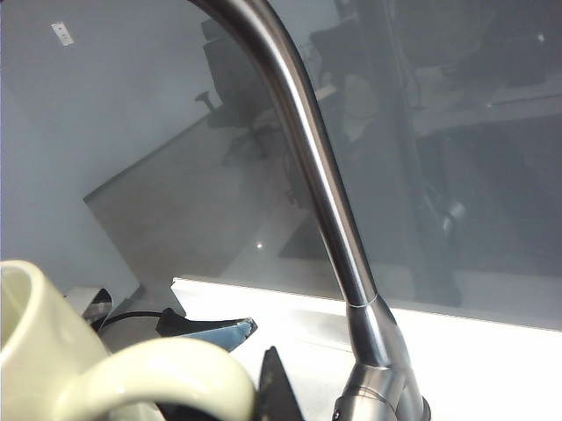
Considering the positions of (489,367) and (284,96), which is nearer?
(284,96)

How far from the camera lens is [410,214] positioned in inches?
12.79

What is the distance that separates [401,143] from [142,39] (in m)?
0.247

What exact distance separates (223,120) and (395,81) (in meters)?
0.160

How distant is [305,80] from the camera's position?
0.217m

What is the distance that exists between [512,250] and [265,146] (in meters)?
0.214

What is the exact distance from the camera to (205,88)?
1.164 ft

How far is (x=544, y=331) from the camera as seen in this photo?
0.316 metres

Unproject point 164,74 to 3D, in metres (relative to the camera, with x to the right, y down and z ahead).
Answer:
(-0.112, -0.124, 0.370)

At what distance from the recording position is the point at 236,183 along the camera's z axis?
0.401 m

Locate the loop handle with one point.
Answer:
[162,376]

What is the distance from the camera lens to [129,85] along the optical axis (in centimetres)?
40.1

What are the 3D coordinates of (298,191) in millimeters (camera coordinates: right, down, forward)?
(11, -16, 369)

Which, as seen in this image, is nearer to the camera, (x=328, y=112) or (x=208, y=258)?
(x=328, y=112)

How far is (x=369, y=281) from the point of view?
282 mm

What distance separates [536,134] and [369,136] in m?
0.108

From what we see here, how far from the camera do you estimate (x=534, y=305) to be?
1.030 feet

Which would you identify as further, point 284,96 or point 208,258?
point 208,258
